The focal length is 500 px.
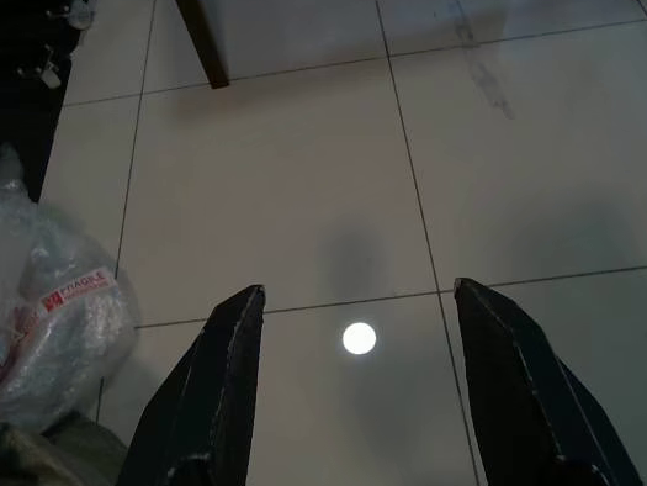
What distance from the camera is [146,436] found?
7.3 cm

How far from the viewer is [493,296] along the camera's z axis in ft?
0.335

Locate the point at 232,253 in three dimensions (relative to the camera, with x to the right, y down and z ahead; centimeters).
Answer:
(-15.8, 1.9, 87.9)

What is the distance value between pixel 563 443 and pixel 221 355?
0.052 meters

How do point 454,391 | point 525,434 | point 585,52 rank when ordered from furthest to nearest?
1. point 585,52
2. point 454,391
3. point 525,434

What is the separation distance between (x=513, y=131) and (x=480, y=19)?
0.321 metres

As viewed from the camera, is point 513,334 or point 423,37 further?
point 423,37

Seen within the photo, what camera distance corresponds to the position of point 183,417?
73 mm

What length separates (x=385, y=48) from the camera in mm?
1086

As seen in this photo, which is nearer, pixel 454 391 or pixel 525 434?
pixel 525 434

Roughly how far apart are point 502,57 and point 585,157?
282 millimetres

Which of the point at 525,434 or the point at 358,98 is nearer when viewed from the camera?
the point at 525,434

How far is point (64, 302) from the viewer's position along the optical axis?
0.772 meters

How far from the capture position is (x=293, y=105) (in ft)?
3.392

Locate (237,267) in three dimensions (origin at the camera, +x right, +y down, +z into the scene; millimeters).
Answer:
(-147, 42, 866)

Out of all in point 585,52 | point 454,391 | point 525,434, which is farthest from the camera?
point 585,52

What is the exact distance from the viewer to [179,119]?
1.055 metres

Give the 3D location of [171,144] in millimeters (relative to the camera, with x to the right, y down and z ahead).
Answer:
(-306, -197, 1021)

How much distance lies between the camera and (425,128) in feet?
3.171

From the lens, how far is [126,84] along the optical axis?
1.132 meters

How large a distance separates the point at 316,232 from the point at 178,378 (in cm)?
80.2

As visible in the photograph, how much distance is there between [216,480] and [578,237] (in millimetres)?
881

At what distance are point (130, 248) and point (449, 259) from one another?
1.833ft
